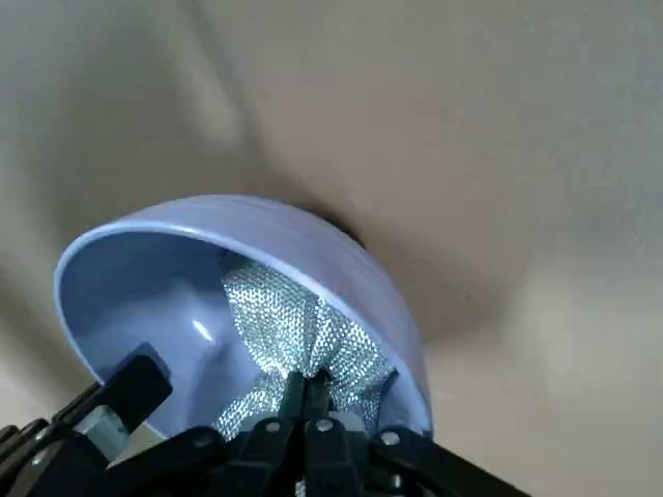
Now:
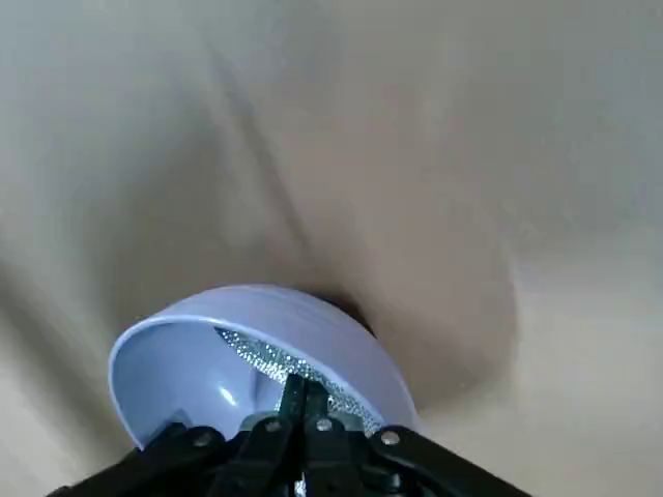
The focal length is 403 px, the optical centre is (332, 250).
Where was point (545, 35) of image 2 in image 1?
out of view
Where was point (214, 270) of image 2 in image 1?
[178, 171]
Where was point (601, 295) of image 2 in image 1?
[649, 184]
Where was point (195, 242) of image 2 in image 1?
[152, 135]
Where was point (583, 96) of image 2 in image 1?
out of view
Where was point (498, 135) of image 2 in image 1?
out of view
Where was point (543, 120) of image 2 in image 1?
out of view
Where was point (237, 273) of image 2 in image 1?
[205, 174]
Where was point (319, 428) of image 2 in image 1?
on the gripper
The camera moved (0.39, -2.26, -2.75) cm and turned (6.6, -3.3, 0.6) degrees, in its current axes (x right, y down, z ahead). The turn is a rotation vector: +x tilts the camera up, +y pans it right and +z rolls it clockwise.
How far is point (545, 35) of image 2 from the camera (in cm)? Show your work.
Match in image 1: out of view, so can't triangulate
Estimated depth ≈ 10.7 cm
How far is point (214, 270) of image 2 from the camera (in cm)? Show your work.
Match in image 1: (178, 171)
Lens distortion: small
With the camera's turn undone = (178, 171) rotated by (-6.6, 3.3, -0.6) degrees = (206, 221)
Parallax in y = 221 - 270 = -49 px
Pixels from centre = 221 - 250 = -29 px
Depth = (focal length * move down - pixels from centre * move ahead) / parallax = (403 * (-2.26) - (-29) * (-2.75)) / (-49) = (-910.78 - 79.75) / (-49) = -990.53 / (-49) = 20.2 cm
